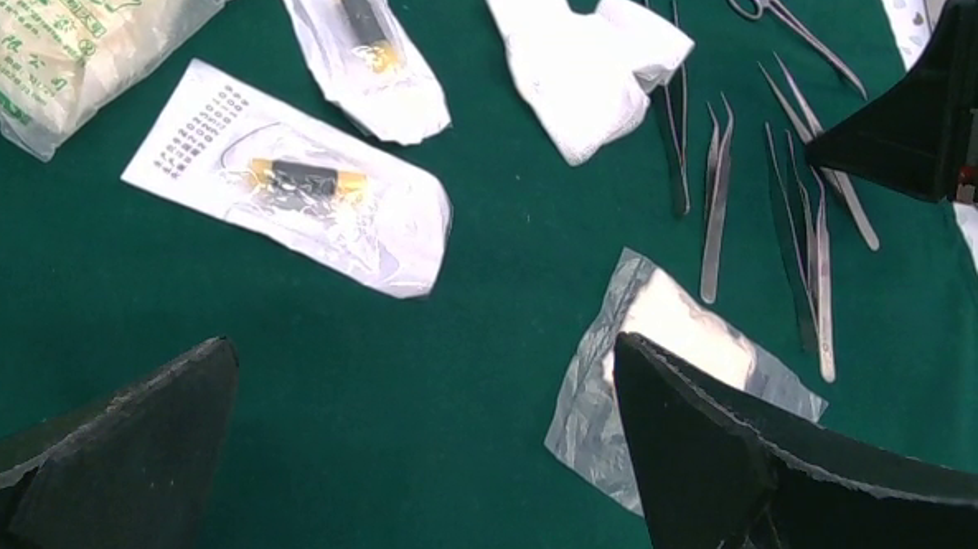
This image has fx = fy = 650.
gap between jaw tips and the green cloth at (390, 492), in centimetres? Answer: ~9.4 cm
